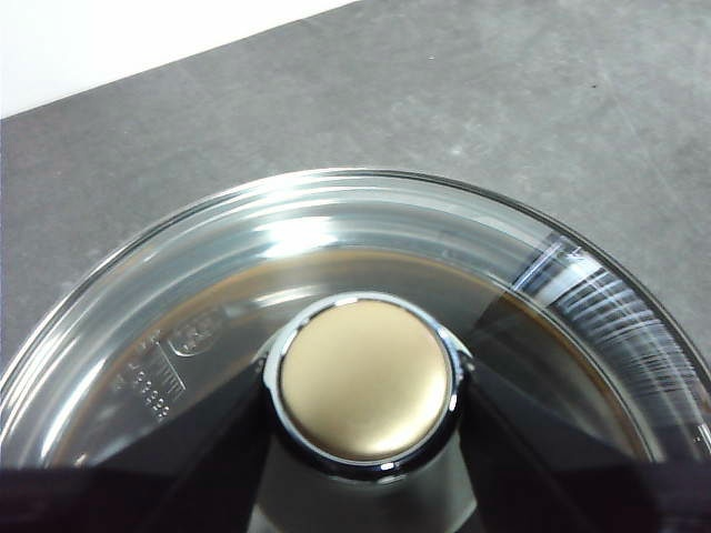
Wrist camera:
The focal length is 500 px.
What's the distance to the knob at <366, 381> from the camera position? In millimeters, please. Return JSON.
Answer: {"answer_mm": 102}
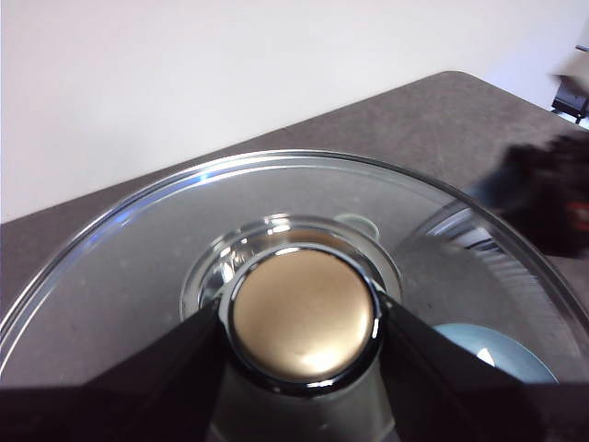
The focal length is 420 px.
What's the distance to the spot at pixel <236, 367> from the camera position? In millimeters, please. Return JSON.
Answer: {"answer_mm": 97}
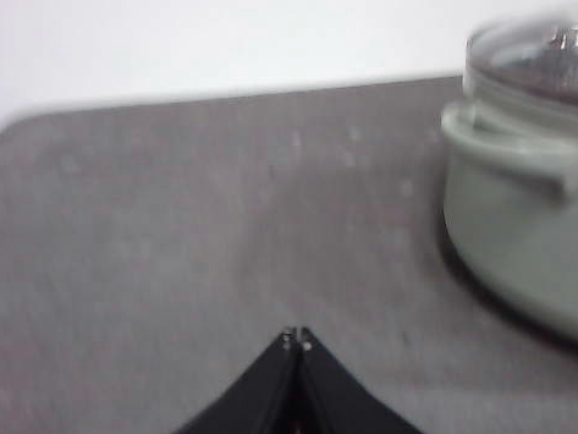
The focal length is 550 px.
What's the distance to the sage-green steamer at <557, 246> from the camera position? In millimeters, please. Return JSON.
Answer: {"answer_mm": 257}
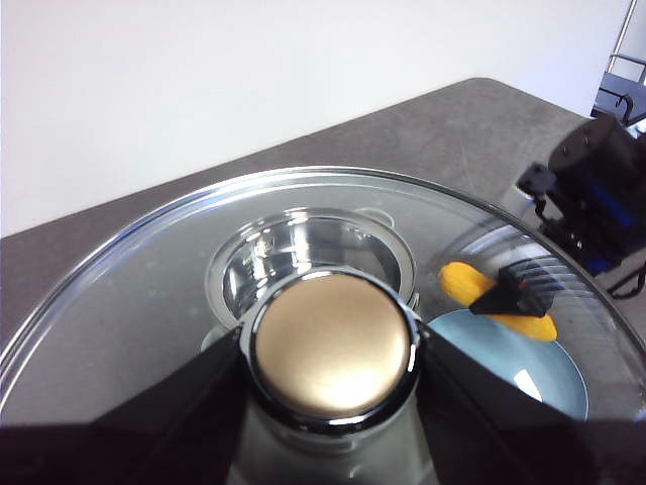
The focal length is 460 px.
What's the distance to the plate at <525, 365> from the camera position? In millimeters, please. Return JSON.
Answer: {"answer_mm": 518}
